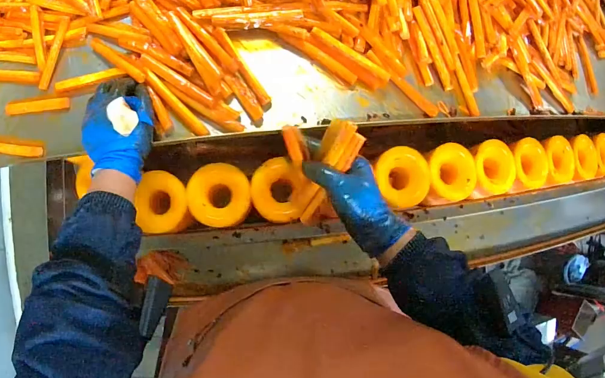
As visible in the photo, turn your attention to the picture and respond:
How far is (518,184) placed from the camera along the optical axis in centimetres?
56.1

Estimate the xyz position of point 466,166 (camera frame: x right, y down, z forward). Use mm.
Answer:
(259, -34, 535)

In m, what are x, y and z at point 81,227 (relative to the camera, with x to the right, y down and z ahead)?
(-0.210, 0.038, 0.307)

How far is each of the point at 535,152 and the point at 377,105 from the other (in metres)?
0.317

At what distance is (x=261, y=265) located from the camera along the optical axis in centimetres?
67.3

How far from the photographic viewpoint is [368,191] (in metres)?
0.421

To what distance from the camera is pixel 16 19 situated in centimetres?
43.7

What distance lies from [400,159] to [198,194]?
28.7cm

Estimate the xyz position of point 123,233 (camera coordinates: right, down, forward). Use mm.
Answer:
(-175, 45, 332)

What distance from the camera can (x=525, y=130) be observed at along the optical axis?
0.809 meters

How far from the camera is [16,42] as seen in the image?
0.440 m

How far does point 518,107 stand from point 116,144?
23.35 inches

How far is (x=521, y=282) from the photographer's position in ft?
4.387

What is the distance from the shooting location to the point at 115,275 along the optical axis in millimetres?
296

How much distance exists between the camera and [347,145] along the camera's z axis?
1.354 ft
